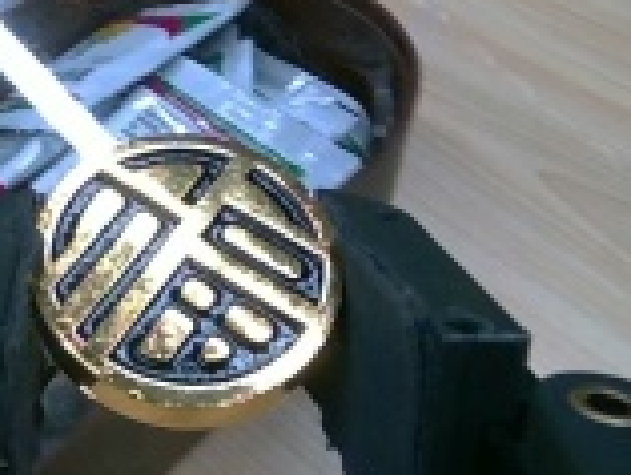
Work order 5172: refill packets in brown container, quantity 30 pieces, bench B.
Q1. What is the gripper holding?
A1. a gold and black disc

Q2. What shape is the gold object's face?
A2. round

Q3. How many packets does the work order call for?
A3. 30 pieces

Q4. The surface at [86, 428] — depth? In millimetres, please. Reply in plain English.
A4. 181 millimetres.

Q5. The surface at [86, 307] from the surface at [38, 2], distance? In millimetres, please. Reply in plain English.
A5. Best guess: 207 millimetres.

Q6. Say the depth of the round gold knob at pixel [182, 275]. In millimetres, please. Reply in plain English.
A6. Maybe 98 millimetres.

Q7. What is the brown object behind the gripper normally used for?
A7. holding small items

